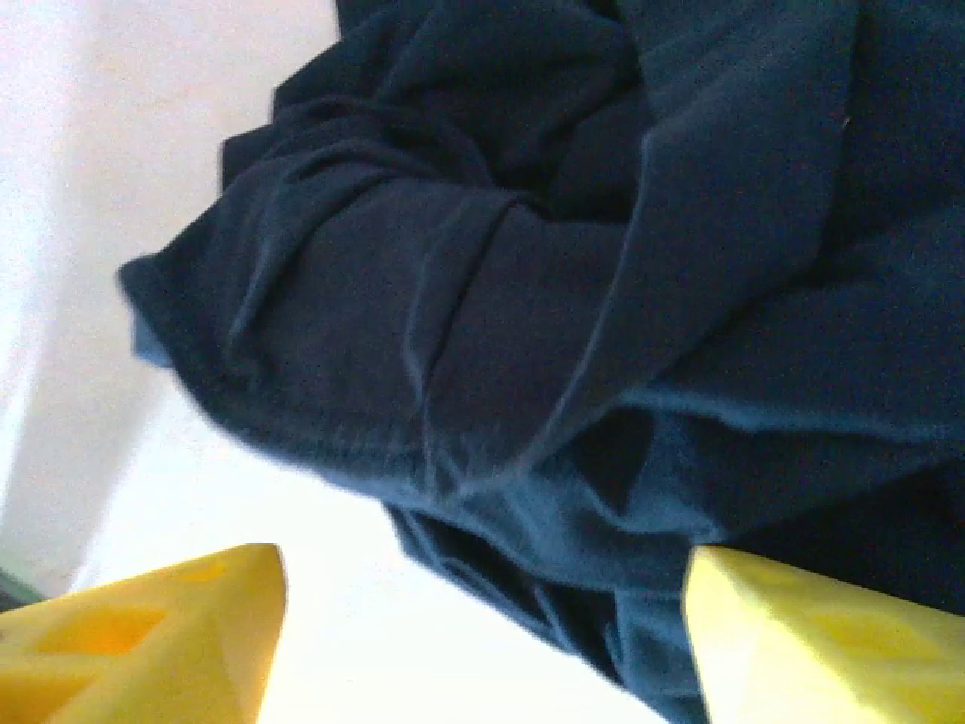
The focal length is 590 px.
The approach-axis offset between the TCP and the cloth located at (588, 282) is 0.031m.
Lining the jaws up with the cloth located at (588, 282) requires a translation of 0.018m to the right and 0.038m up.
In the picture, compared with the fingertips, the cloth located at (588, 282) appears higher.
